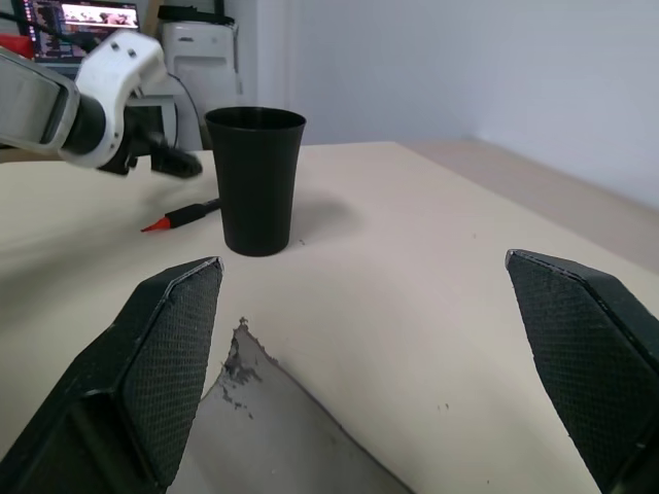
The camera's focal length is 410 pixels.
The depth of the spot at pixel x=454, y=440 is 8in.
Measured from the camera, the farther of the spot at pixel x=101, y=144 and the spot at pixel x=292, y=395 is the spot at pixel x=101, y=144.
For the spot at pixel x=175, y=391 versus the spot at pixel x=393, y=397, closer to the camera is the spot at pixel x=175, y=391.
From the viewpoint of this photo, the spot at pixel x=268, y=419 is 8in away.
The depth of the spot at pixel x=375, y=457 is 8in.
